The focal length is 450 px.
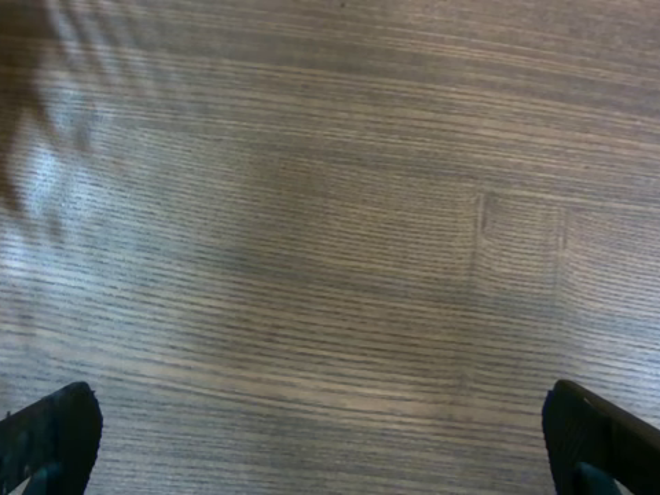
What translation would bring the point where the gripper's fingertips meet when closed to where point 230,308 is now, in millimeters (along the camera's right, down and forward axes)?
(-36, -10, 76)

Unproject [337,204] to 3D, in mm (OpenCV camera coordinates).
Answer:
(3, -18, 183)

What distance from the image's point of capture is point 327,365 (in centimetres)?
17.1

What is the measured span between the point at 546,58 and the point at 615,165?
58 mm

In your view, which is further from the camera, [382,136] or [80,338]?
[382,136]

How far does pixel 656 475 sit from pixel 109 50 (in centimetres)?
22.0

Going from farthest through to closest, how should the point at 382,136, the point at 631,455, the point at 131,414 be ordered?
the point at 382,136 > the point at 131,414 > the point at 631,455

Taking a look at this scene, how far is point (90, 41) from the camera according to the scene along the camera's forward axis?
18.7 centimetres

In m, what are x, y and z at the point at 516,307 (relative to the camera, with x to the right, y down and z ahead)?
(0.076, 0.024, 0.182)

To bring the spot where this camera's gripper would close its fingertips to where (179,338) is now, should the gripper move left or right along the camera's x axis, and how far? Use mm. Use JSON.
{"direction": "left", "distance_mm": 55}

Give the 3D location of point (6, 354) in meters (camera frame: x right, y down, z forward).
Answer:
(-0.119, 0.039, 0.161)

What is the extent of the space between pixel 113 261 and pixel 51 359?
1.64 inches

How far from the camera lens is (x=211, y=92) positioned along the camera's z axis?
0.19m

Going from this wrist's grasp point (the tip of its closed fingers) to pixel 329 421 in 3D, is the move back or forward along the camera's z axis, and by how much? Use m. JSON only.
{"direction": "forward", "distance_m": 0.072}

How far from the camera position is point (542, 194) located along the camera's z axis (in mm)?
192

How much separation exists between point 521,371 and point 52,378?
179 millimetres

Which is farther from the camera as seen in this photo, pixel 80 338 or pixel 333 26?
pixel 333 26

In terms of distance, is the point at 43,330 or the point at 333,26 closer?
the point at 43,330

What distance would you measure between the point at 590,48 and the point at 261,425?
0.722 feet

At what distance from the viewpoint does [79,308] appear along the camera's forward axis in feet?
0.55

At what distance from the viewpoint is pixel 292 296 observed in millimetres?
175

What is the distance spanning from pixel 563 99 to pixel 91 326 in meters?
0.22

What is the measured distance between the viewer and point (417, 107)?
19.4cm

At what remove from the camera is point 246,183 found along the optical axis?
0.18 m

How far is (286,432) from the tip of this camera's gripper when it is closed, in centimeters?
8.0

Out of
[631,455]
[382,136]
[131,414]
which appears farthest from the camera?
[382,136]

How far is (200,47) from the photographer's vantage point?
7.51 inches
